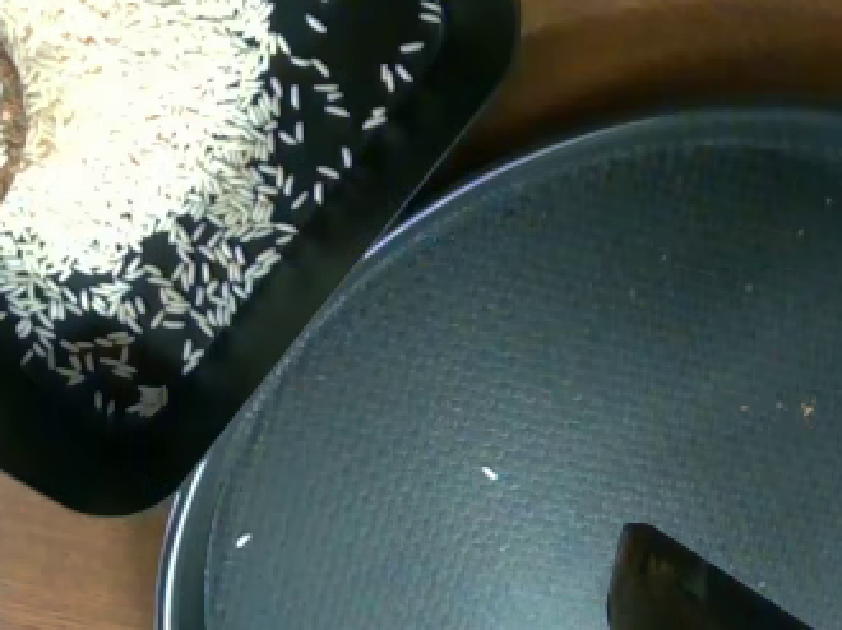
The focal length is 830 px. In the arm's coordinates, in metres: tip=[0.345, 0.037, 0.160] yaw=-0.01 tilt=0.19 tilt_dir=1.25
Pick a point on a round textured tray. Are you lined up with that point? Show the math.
Round textured tray: at (664, 406)
Going straight down, the gripper lands at: (278, 245)
Error right in the image ≈ 0.128 m
Error up in the image ≈ -0.055 m
Image right, in the arm's axes = (cos(yaw), sin(yaw)) = (cos(-0.01), sin(-0.01)) = (1.000, -0.010)
Image up, in the arm's axes = (-sin(yaw), cos(yaw)) = (0.010, 1.000)
Move = error right * image right + error up * image up = 0.128 * (1.000, -0.010) + (-0.055) * (0.010, 1.000) = (0.127, -0.056) m
New position = tip + move = (0.345, 0.037) + (0.127, -0.056) = (0.472, -0.019) m
Length of the move = sqrt(0.127^2 + (-0.056)^2) = 0.139 m
Lined up (within 0.02 m)? 0.139 >= 0.02, so no
